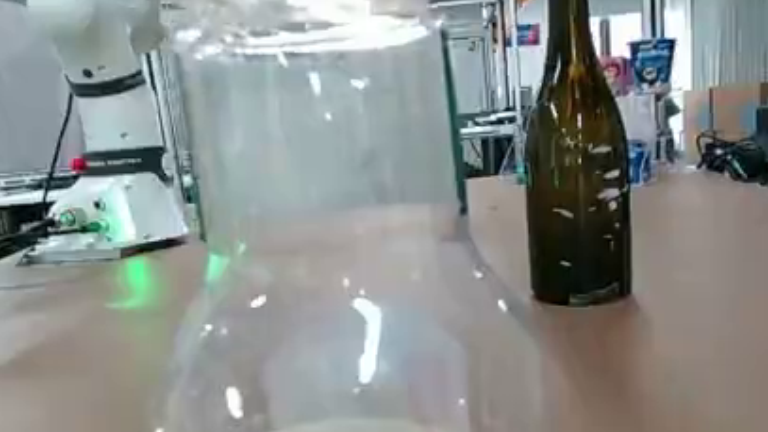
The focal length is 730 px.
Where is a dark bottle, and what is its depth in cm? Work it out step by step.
Position in the image: (578, 172)
Edges: (533, 115), (618, 112)
Size in pixels = √((618 − 533)² + (115 − 112)²) = 85 px
Actual size ≈ 6.7 cm
Distance = focal length × actual size / size in pixels = 730 × 6.7 / 85 = 57.5 cm
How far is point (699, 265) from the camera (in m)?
0.70
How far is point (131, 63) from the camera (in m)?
1.03
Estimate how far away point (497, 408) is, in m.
0.09
